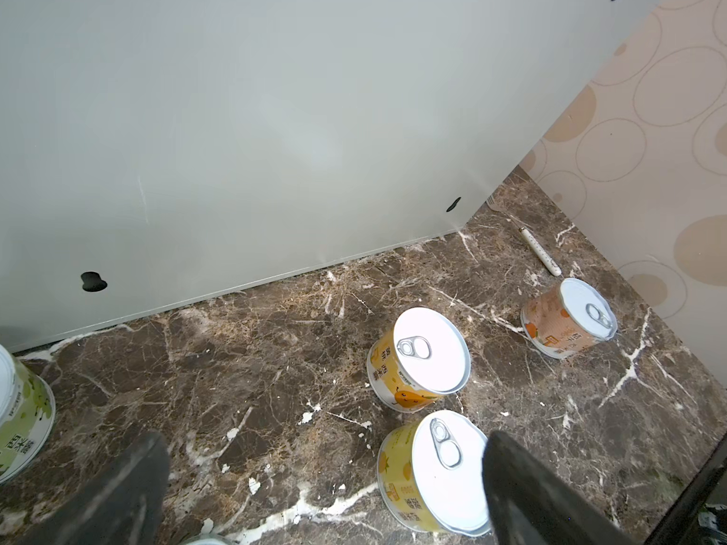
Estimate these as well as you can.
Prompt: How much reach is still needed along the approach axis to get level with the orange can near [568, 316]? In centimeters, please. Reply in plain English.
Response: The approach depth from the fingertips to the orange can near [568, 316] is about 23.6 cm.

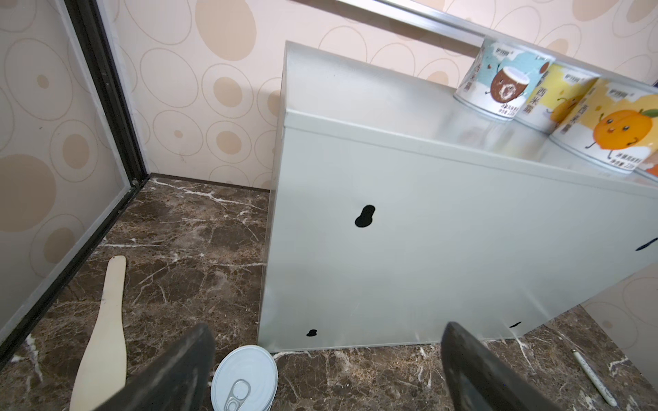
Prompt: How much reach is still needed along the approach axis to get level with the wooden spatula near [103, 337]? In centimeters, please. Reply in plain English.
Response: The approach depth from the fingertips to the wooden spatula near [103, 337] is about 14.8 cm.

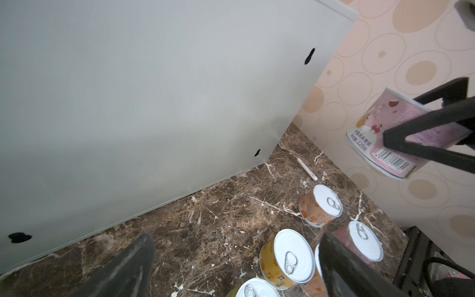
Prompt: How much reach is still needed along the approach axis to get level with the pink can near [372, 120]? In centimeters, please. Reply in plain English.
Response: The approach depth from the fingertips to the pink can near [372, 120] is about 10.3 cm.

